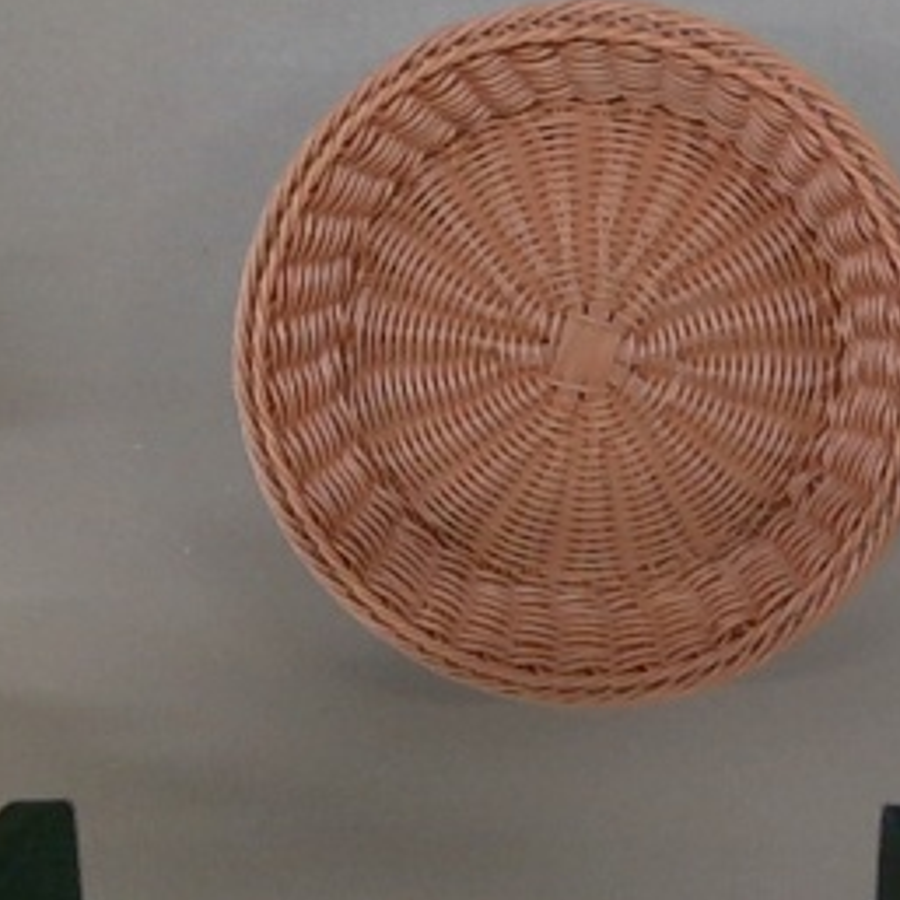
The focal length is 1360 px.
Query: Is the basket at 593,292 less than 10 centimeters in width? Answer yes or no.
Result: No
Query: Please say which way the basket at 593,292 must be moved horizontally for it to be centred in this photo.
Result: left
